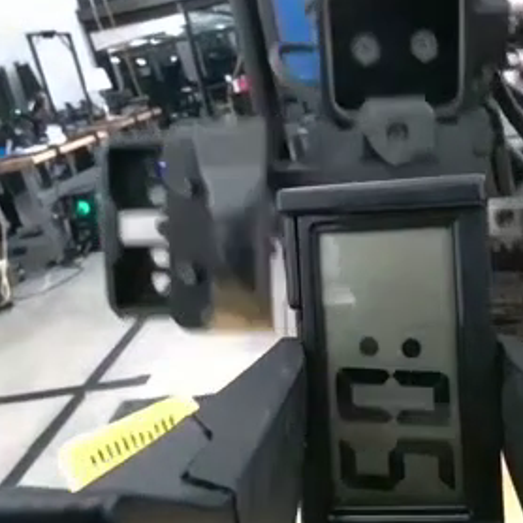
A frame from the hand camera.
**I need the width of the grey display. (in centimetres) No need to be exact.**
2 cm

**How long is it, the grey display in centimetres? No need to be exact.**
4 cm

**What distance separates the grey display from the camera in centimetres? No need to be exact.**
10 cm

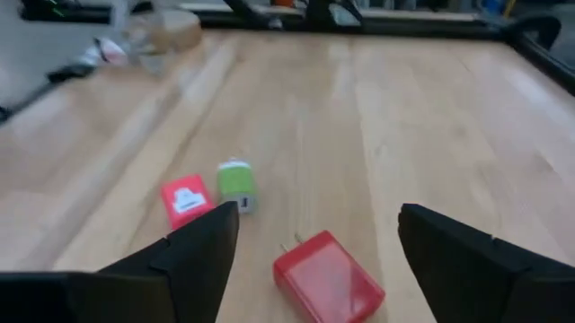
**I need the width of the small green-and-white charger block at pixel (x=236, y=184). (in centimetres) No need to be exact.**
3 cm

**How long is it, the small green-and-white charger block at pixel (x=236, y=184) in centimetres? No need to be exact.**
5 cm

**What distance separates the red plug block at pixel (x=336, y=295) from the camera in centimetres? No need to be exact.**
17 cm

